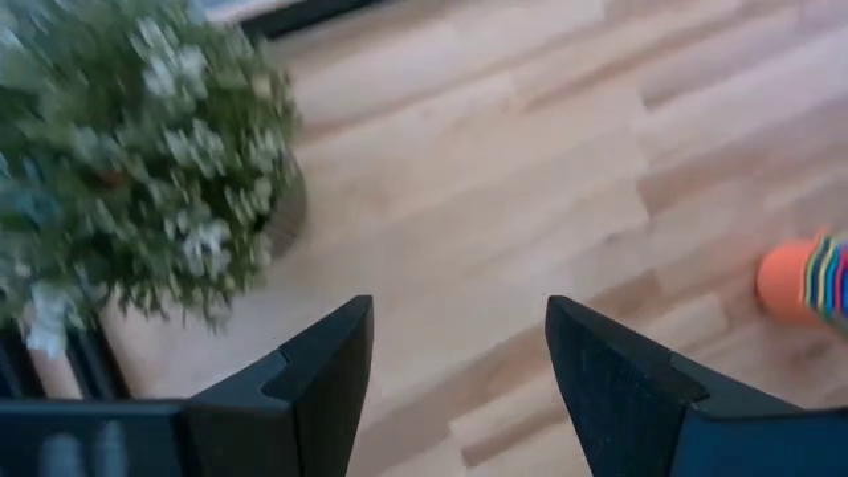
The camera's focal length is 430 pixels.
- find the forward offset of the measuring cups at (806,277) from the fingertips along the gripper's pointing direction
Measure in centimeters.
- Roughly 23.0 centimeters.
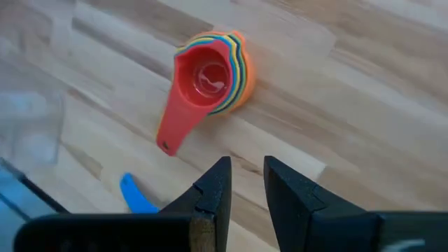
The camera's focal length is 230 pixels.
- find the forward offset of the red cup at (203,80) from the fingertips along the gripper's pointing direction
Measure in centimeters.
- Roughly 14.6 centimeters.
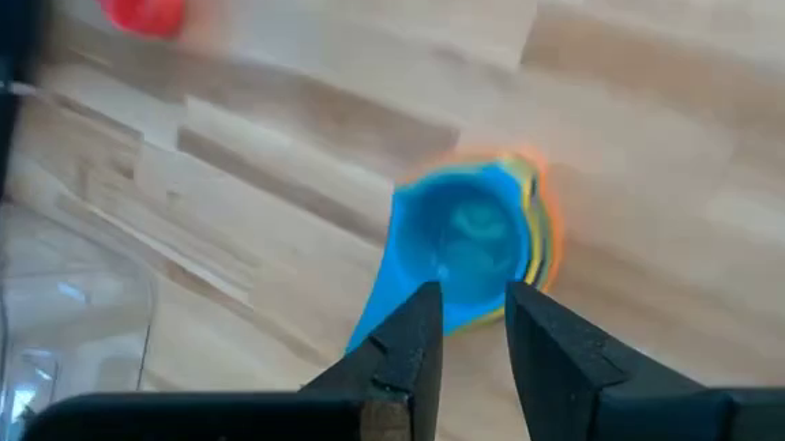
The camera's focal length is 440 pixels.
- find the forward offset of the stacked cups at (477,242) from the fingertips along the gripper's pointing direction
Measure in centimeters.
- Roughly 10.0 centimeters.
